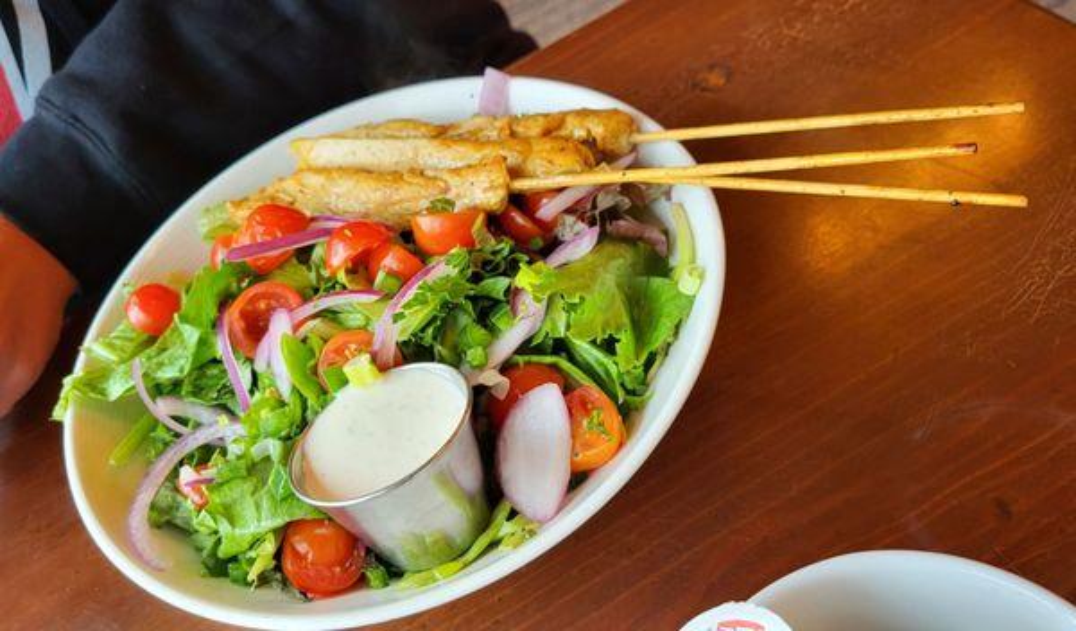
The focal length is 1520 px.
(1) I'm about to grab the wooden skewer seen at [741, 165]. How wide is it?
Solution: Close to 0.4 cm.
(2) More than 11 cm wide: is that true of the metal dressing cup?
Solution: No
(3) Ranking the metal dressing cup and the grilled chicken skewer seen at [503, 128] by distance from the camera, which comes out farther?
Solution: That's the grilled chicken skewer.
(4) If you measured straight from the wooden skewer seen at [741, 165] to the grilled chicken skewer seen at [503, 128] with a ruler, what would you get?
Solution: Straight line: 11.5 cm.
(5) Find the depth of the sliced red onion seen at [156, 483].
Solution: About 54.1 cm from the camera.
